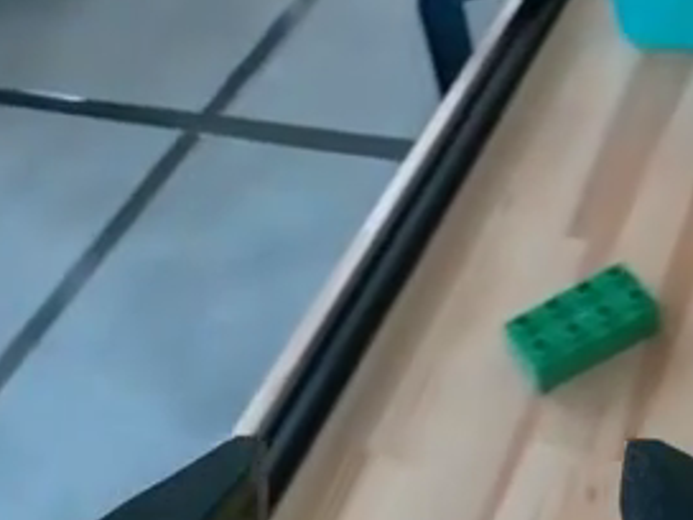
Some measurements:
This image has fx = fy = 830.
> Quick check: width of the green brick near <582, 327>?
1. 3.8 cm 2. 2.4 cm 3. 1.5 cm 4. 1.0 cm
1. 3.8 cm
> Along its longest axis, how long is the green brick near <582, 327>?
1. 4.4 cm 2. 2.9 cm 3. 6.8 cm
3. 6.8 cm
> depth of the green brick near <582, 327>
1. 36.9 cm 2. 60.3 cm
1. 36.9 cm
